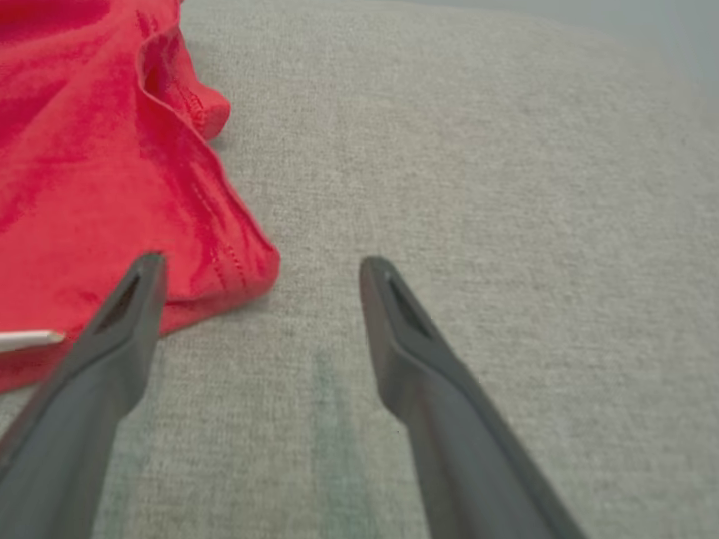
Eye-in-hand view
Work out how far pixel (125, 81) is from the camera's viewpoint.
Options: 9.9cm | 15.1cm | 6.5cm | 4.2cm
15.1cm
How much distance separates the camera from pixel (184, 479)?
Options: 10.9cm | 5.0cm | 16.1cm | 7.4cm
10.9cm
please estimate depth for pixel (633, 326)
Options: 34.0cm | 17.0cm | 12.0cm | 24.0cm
17.0cm
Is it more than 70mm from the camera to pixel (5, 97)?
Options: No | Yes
Yes
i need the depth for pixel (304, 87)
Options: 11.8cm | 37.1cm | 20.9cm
20.9cm
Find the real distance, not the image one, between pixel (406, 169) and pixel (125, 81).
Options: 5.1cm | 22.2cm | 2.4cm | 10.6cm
10.6cm
